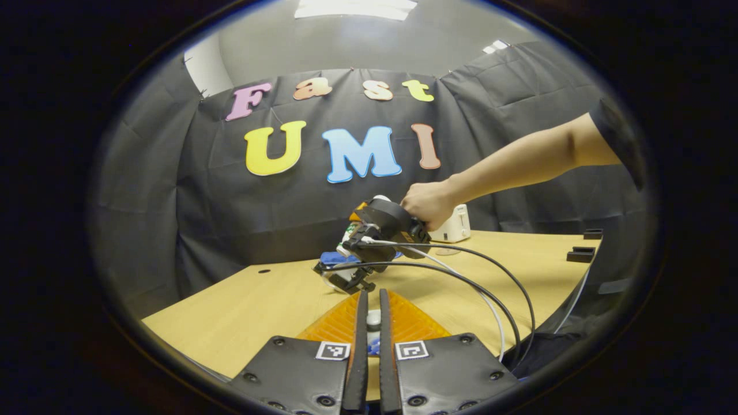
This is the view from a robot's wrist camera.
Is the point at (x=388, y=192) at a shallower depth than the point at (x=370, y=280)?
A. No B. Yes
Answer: A
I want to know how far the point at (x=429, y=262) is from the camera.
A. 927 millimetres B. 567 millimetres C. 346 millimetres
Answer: B
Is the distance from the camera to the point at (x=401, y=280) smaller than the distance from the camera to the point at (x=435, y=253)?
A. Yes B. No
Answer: A
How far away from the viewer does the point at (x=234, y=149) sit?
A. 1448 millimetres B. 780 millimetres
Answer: B
